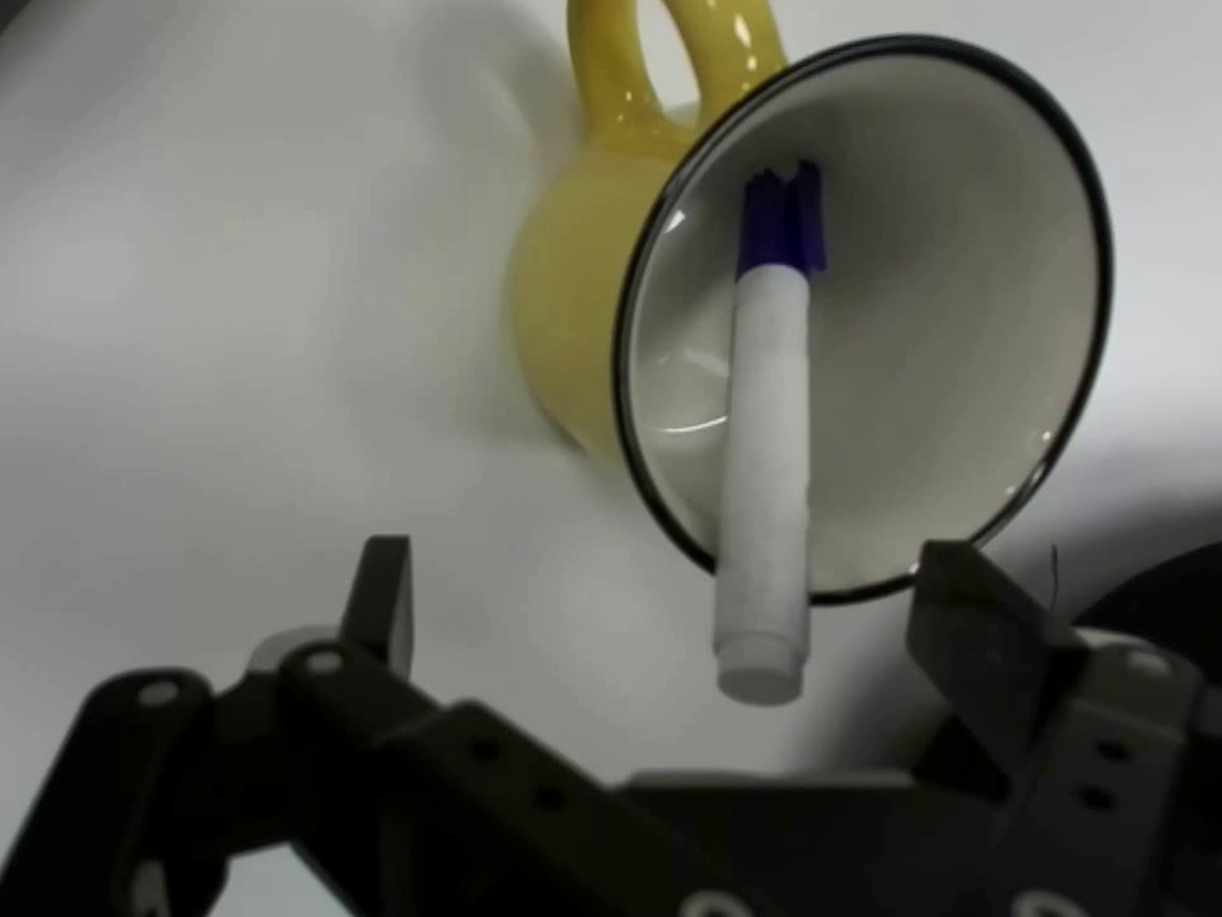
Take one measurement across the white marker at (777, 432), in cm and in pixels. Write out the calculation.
Physical span ≈ 1.4 cm
Endpoints: (727, 430), (809, 434)
Span in pixels = sqrt((809 - 727)^2 + (434 - 430)^2) = 82 px
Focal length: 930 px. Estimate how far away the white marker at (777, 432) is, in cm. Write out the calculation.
Distance = focal length * physical span / span in pixels = 930 * 1.4 / 82 = 15.9 cm
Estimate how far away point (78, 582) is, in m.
0.23
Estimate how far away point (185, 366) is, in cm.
21.8
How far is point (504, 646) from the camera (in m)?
0.26
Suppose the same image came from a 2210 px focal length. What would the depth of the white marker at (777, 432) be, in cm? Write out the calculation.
Distance = focal length * physical span / span in pixels = 2210 * 1.4 / 82 = 37.7 cm
